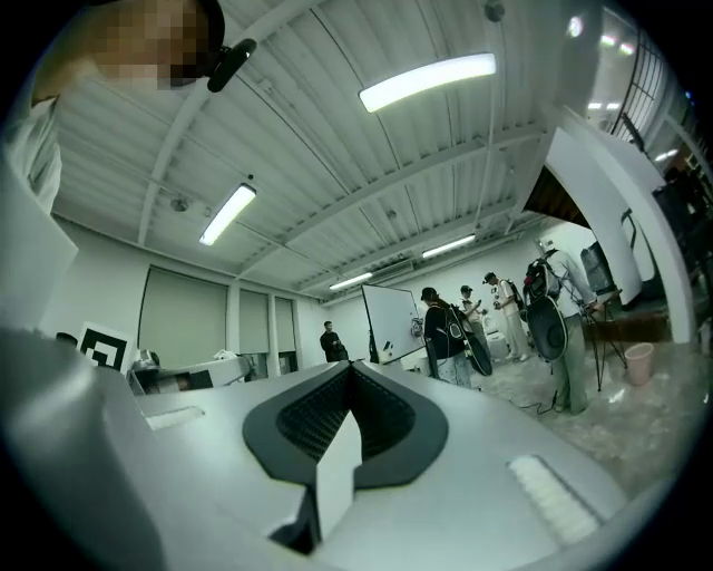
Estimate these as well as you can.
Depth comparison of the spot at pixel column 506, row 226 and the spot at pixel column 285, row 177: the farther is the spot at pixel column 506, row 226.
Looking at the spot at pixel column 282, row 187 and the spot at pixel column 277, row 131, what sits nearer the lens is the spot at pixel column 277, row 131.
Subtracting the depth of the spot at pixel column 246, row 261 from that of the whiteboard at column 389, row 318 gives -101 cm.
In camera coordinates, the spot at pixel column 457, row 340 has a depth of 156 cm.
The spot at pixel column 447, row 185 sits 213 cm from the camera.
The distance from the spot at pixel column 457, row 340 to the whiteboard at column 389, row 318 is 77 cm.
